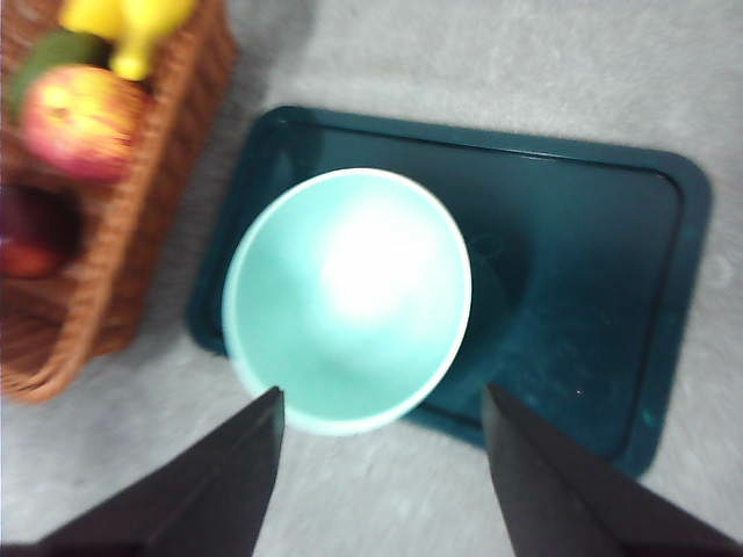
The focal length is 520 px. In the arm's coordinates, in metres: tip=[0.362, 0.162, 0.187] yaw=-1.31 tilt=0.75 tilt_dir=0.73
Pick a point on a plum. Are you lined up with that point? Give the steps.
Plum: pixel (26, 232)
Spot straight below the gripper: (500, 419)
Error right in the image ≈ -0.270 m
Error up in the image ≈ 0.108 m
Image right, in the arm's axes = (cos(yaw), sin(yaw)) = (cos(-1.31), sin(-1.31)) = (0.258, -0.966)
Image up, in the arm's axes = (-sin(yaw), cos(yaw)) = (0.966, 0.258)
Move = error right × image right + error up × image up = -0.270 × (0.258, -0.966) + 0.108 × (0.966, 0.258) = (0.035, 0.289) m
Goal = tip + move = (0.362, 0.162) + (0.035, 0.289) = (0.397, 0.451) m
Length of the move = √(0.035² + 0.289²) = 0.291 m
Lined up (within 0.02 m)? 0.291 ≥ 0.02, so no
